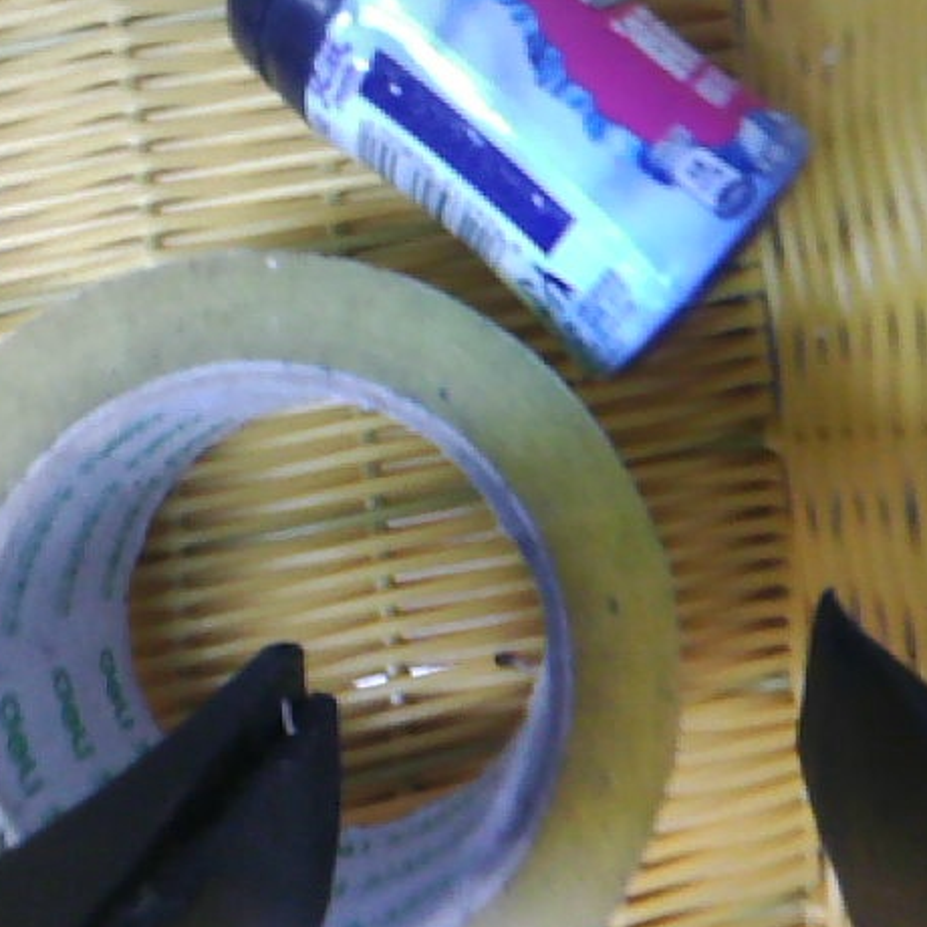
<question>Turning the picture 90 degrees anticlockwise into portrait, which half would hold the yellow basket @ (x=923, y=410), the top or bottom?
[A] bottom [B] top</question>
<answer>B</answer>
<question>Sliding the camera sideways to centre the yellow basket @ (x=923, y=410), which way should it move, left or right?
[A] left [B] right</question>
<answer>B</answer>
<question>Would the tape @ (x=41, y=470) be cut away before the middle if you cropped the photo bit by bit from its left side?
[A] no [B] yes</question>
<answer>B</answer>
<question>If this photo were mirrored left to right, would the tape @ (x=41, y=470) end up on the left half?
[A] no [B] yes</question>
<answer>A</answer>
